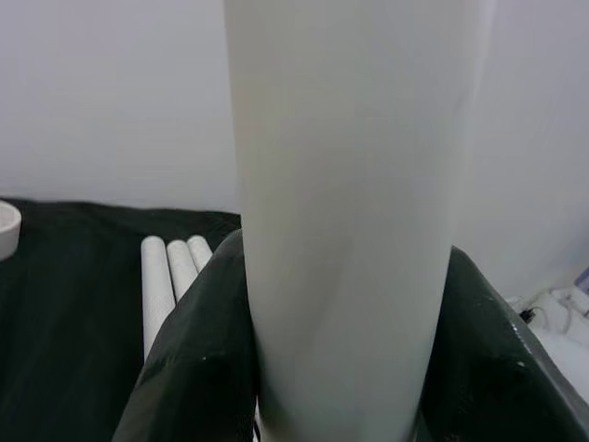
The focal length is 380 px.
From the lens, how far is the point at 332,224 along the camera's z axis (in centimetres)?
5.3

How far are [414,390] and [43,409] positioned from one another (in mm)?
286

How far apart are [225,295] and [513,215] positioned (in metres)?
0.96

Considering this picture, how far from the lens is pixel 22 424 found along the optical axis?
9.63 inches

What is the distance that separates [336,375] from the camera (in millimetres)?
59

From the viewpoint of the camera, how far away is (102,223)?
0.44m

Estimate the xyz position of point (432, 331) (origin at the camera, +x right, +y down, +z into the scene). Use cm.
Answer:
(2.3, 1.8, 6.2)

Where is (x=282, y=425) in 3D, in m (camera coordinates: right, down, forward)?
(-0.002, 0.036, 0.067)

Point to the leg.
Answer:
(351,203)

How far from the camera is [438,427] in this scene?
62 mm

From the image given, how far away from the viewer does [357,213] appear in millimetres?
53

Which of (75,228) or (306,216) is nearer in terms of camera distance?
(306,216)

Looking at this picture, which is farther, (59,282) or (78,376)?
(59,282)

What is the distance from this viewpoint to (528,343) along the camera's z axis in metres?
0.06

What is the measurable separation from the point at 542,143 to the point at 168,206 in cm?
74.2

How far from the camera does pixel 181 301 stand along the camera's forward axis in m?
0.07

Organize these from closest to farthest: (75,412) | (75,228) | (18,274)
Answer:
1. (75,412)
2. (18,274)
3. (75,228)

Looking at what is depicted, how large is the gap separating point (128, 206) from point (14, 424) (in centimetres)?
26.7
